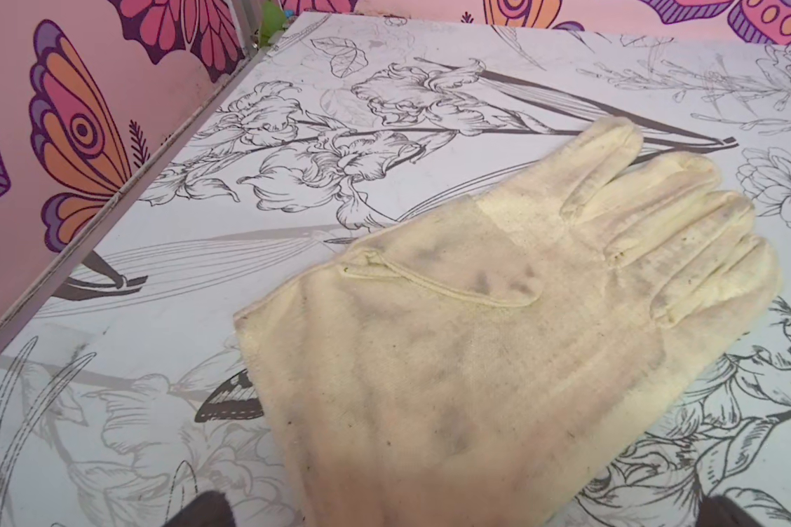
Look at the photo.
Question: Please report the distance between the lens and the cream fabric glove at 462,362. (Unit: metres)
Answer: 0.188 metres

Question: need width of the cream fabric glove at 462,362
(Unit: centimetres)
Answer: 13.2 centimetres

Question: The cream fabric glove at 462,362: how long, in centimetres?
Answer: 21.8 centimetres

